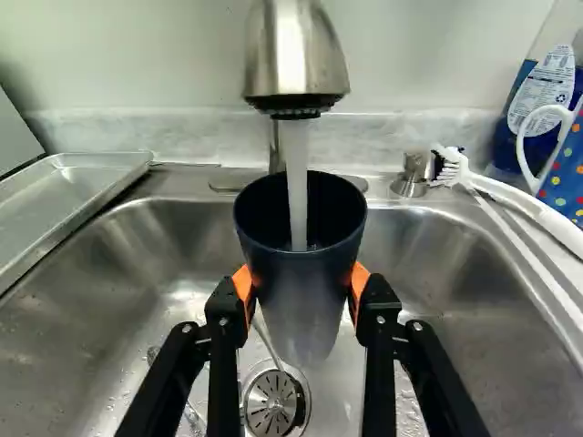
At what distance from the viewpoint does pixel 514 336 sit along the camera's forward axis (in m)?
0.22

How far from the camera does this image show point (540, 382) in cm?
18.8

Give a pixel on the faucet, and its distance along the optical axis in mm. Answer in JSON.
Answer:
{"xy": [296, 50], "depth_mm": 89}

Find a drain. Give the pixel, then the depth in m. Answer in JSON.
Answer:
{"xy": [271, 404], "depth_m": 0.321}

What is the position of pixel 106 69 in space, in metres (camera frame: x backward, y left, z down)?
(-0.367, 0.336, -0.273)

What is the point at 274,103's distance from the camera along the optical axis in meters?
0.09

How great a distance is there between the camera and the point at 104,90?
0.39m

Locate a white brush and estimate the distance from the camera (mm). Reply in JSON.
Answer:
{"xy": [528, 210], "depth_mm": 278}

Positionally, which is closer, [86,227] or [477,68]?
[86,227]

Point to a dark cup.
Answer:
(305, 314)

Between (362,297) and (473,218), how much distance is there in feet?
0.85

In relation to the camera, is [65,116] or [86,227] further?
[65,116]

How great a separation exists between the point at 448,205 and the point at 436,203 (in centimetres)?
1.6

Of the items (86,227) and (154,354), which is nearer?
(86,227)

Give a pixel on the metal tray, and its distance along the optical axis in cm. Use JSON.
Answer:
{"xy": [78, 187], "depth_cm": 38.5}

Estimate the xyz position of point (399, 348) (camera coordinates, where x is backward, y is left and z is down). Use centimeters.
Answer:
(-11.4, -5.3, 6.4)

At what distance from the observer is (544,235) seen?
262 millimetres

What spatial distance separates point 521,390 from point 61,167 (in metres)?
0.78

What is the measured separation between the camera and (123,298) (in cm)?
34.6

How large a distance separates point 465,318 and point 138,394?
14.44 inches

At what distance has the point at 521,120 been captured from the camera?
289 millimetres

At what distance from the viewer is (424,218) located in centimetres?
31.5
